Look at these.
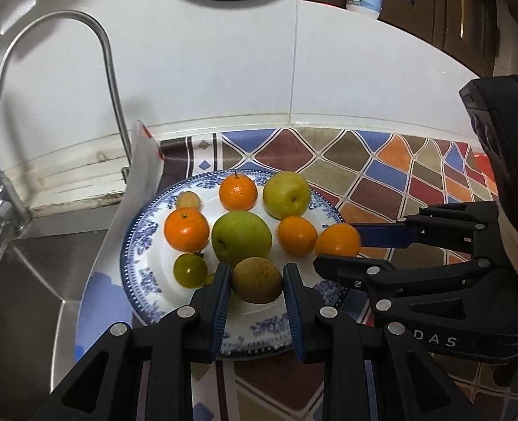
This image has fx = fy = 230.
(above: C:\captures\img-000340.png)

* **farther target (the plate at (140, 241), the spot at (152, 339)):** plate at (140, 241)
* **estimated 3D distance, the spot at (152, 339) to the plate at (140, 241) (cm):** 15.2
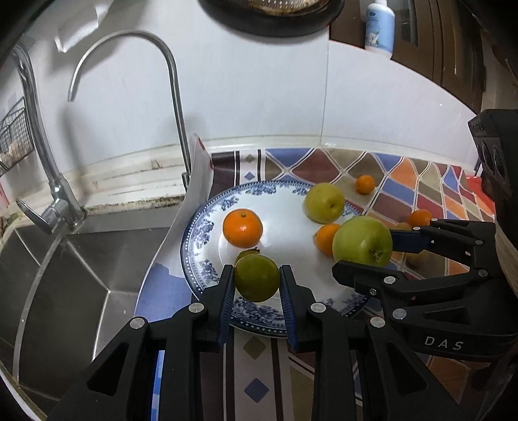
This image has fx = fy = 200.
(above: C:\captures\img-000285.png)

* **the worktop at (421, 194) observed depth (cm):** 30.0
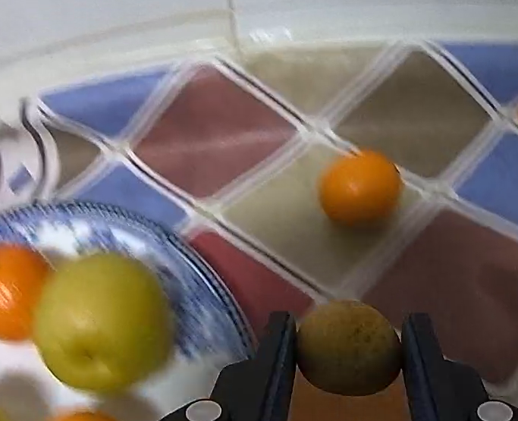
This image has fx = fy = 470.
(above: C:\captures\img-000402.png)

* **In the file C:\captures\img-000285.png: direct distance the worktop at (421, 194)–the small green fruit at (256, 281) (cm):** 39.6
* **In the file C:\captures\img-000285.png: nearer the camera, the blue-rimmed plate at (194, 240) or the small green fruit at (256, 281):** small green fruit
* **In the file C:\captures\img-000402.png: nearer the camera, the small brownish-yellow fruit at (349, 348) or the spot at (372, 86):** small brownish-yellow fruit at (349, 348)
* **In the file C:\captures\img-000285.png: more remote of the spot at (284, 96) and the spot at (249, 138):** spot at (249, 138)
